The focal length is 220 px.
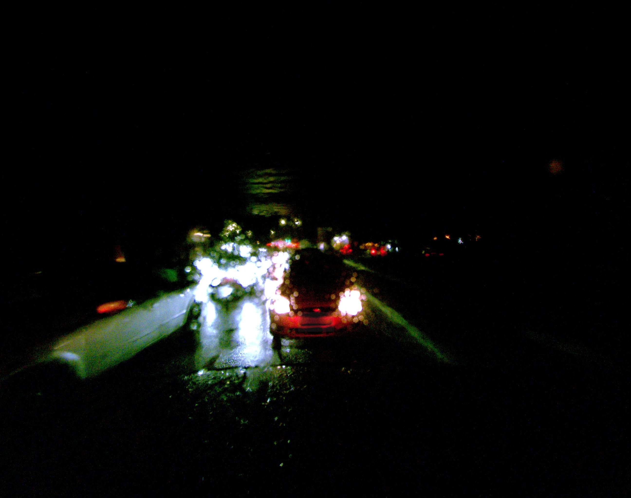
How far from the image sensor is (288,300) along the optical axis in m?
3.80

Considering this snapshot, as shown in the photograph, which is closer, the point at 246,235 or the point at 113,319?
the point at 113,319

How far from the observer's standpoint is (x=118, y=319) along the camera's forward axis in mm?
2522

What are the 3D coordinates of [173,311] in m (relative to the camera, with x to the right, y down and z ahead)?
(-2.38, 1.00, 3.68)

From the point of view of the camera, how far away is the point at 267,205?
57.2 feet

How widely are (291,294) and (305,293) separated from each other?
258 millimetres

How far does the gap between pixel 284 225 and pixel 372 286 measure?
2882 inches

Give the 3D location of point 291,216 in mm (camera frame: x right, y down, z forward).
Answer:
(-2563, -3639, 22829)

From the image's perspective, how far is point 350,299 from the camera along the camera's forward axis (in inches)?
153

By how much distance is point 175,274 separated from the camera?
4.25 meters

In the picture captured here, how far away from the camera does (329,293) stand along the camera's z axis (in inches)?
162

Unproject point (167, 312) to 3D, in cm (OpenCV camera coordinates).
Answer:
(-238, 97, 354)

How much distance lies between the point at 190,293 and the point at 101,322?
1962mm

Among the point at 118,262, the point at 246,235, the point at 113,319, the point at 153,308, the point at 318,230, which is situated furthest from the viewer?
the point at 246,235

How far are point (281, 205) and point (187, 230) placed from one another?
34.2 feet

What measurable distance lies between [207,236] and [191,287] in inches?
890

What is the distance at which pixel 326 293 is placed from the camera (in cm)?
412

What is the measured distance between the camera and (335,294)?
13.1ft

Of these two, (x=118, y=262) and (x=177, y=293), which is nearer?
(x=177, y=293)

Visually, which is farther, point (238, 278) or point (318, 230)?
point (318, 230)

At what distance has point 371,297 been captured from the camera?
679cm

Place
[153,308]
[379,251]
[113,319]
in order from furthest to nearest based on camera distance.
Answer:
[379,251]
[153,308]
[113,319]

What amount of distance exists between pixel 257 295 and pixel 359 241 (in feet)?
223
